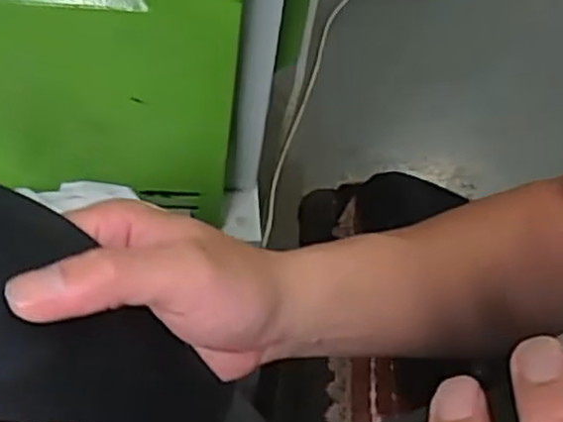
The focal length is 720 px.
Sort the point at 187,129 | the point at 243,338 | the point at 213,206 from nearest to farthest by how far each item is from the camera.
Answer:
the point at 243,338 < the point at 187,129 < the point at 213,206

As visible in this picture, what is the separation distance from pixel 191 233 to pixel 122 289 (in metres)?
0.049

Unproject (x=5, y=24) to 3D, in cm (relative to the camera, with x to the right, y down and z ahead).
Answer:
(-15.7, -10.6, 39.4)

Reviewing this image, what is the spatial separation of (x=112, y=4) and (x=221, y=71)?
0.268 feet

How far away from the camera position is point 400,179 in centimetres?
80.9

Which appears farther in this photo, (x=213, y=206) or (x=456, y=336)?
(x=213, y=206)

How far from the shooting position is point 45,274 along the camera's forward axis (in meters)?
0.271

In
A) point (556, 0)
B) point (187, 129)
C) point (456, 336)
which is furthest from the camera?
point (556, 0)

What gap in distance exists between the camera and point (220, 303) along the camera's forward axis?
30.0 cm

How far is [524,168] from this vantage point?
1.703 meters

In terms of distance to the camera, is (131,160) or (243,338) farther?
(131,160)

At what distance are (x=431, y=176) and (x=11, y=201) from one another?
1460 mm

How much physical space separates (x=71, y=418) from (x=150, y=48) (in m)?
0.221

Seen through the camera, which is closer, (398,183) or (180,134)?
(180,134)

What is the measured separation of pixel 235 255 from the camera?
1.050 feet

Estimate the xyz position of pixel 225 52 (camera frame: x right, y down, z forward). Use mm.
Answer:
(-35, -96, 426)

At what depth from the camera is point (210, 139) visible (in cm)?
48.4

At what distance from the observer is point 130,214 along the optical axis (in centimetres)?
31.8

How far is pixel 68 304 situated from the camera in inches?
10.58

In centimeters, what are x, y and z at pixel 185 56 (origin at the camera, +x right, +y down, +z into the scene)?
(-5.8, -9.3, 42.5)

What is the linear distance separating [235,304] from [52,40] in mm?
204

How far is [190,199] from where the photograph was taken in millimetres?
516

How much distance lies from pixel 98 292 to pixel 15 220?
0.161ft
